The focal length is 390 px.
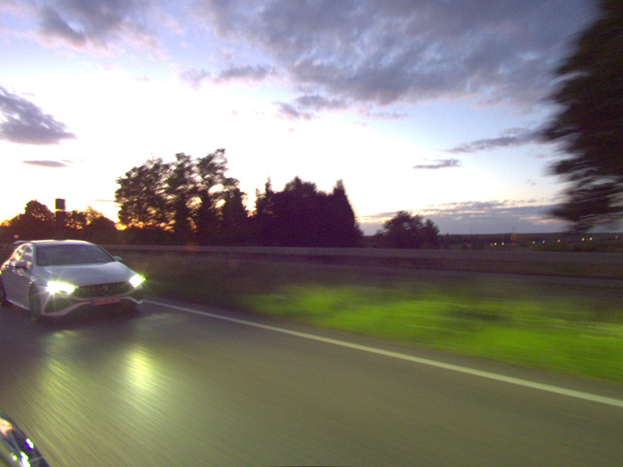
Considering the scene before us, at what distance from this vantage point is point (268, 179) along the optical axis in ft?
137

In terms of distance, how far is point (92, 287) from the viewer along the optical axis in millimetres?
8249

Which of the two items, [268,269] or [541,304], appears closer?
[541,304]

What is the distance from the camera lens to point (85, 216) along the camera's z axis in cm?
5570

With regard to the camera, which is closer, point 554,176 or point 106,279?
point 106,279

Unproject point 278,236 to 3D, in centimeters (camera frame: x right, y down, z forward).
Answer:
(-327, 27, 3824)

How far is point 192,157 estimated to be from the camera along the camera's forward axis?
3652 centimetres

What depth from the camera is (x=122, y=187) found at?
45.7m

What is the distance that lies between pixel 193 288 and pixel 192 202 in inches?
1157

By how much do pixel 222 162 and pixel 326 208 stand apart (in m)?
11.6

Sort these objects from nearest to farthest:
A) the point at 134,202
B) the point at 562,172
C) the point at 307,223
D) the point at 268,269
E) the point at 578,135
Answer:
the point at 268,269
the point at 578,135
the point at 562,172
the point at 307,223
the point at 134,202

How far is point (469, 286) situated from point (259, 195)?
38.6 m

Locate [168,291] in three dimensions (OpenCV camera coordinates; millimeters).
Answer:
(-3590, 1414, 9759)

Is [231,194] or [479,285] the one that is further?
[231,194]

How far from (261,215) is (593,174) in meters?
30.1

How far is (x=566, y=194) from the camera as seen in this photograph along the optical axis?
731 inches

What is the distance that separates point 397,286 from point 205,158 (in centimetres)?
3406

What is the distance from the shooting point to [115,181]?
42.8 metres

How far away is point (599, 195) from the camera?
1650cm

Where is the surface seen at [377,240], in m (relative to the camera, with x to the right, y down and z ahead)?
(9.54, 1.04, 56.80)

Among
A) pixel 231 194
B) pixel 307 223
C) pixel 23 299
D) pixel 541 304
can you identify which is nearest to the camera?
pixel 541 304

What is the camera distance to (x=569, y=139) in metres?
16.1

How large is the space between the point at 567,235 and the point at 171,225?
3614 cm
